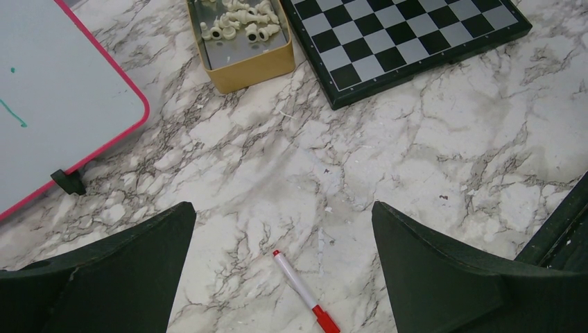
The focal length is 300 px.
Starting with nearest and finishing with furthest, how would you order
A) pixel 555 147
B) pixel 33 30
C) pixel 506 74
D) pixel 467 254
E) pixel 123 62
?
pixel 467 254 → pixel 33 30 → pixel 555 147 → pixel 506 74 → pixel 123 62

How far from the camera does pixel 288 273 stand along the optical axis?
323 mm

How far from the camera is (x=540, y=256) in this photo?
1.026 feet

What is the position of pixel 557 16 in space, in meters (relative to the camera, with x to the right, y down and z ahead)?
(0.354, -0.208, 0.405)

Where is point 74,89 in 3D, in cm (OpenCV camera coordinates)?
(-24.9, -9.0, 33.3)

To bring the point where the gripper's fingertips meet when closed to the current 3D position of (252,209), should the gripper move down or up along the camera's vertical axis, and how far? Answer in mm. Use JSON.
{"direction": "down", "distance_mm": 28}

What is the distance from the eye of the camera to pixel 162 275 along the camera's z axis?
0.370ft

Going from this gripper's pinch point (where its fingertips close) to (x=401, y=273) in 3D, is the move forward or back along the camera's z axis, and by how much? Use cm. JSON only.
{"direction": "back", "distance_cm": 4.0}

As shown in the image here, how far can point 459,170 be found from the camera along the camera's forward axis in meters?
0.350

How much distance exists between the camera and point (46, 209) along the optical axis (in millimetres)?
381

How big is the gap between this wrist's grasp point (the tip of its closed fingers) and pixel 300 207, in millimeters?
205

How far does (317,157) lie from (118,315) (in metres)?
0.301

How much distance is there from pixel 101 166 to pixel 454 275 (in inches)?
17.24

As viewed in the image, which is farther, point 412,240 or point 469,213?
point 469,213

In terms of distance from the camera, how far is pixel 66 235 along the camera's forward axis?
1.203ft

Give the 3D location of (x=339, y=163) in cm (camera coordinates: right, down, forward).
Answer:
(5.2, -0.8, 36.6)

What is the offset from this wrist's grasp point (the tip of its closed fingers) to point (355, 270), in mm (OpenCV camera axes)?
(71, 90, 176)

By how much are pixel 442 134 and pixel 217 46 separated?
0.332m

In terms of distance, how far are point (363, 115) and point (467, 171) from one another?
13.9cm

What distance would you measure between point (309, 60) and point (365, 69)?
0.076 m

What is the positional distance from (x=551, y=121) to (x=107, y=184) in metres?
0.559

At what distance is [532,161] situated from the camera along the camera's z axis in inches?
13.60

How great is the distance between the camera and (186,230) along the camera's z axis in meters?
0.138

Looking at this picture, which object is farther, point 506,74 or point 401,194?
point 506,74

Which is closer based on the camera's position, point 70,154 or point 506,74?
point 70,154

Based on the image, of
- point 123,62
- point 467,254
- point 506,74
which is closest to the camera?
point 467,254

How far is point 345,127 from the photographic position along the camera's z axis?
38.0 centimetres
